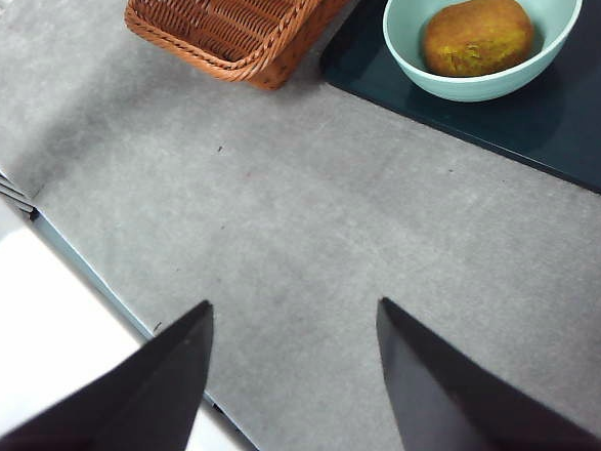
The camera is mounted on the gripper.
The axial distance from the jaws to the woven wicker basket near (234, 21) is 38.5 cm.
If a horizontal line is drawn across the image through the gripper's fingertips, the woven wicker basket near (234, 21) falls above it.
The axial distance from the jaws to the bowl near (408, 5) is 25.9 cm.
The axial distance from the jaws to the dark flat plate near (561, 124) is 19.8 cm.
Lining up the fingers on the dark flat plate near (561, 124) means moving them 17.6 cm right and 1.0 cm up.
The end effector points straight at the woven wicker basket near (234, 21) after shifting 5.7 cm left and 7.5 cm up.
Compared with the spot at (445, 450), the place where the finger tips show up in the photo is higher.
